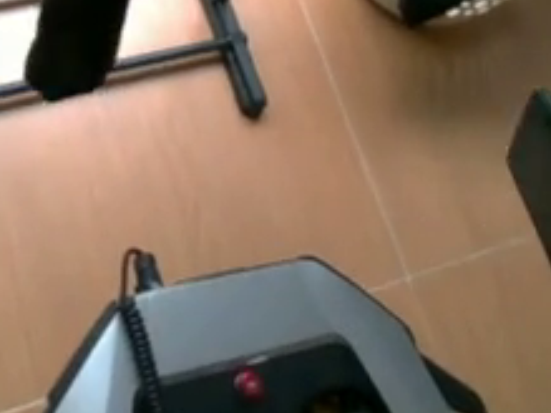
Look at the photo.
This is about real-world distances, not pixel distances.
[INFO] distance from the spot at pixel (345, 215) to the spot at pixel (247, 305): 0.40 metres
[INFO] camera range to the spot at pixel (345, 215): 1.33 metres
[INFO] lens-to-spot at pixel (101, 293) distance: 1.15 metres
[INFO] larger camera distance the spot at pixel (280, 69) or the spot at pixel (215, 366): the spot at pixel (280, 69)
